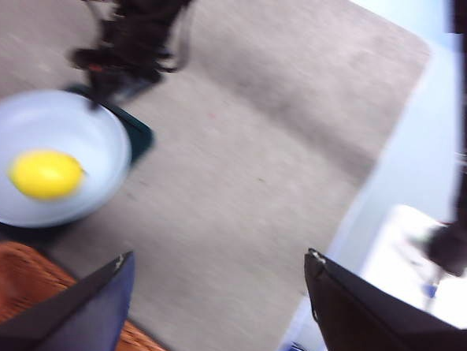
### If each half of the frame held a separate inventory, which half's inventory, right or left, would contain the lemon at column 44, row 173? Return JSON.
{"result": "left"}

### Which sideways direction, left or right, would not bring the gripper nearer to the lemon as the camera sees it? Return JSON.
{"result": "right"}

